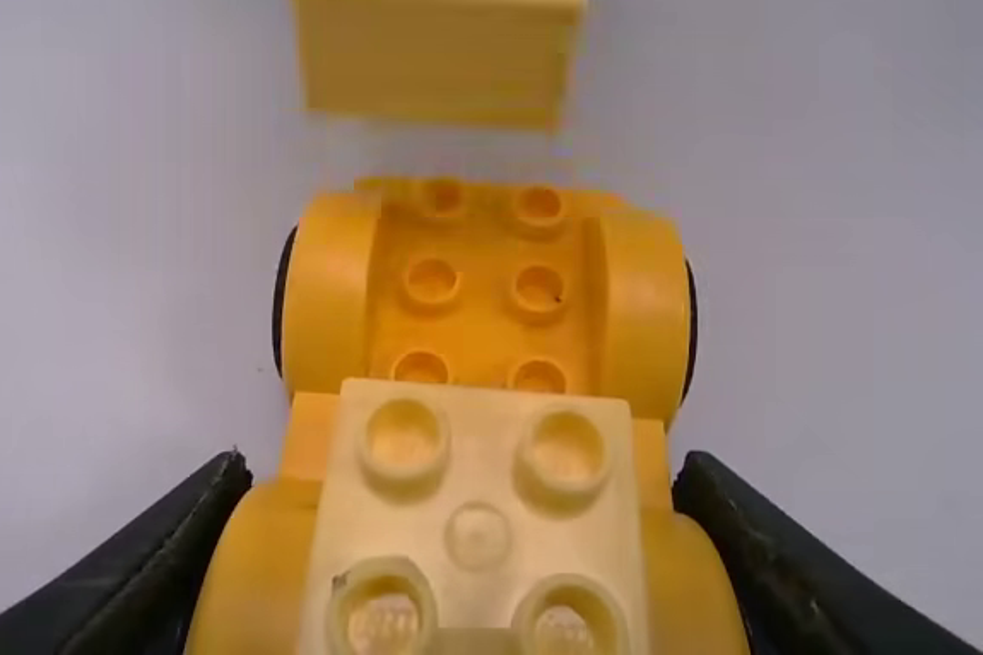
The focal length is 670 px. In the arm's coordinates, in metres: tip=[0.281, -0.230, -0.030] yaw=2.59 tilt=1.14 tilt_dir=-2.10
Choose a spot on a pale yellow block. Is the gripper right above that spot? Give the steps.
Pale yellow block: at (479, 493)
Spot straight below the gripper: (454, 493)
Gap right in the image ≈ 0.004 m
Gap up in the image ≈ -0.010 m
Image right, in the arm's axes = (cos(yaw), sin(yaw)) = (cos(2.59), sin(2.59)) = (-0.852, 0.524)
Image up, in the arm's axes = (-sin(yaw), cos(yaw)) = (-0.524, -0.852)
Move = gap right · image right + gap up · image up = 0.004 · (-0.852, 0.524) + (-0.010) · (-0.524, -0.852) = (0.002, 0.011) m
New position = tip + move = (0.281, -0.230) + (0.002, 0.011) = (0.283, -0.219) m
Distance to move = √(0.002² + 0.011²) = 0.011 m
Lined up (within 0.02 m)? 0.011 < 0.02, so yes
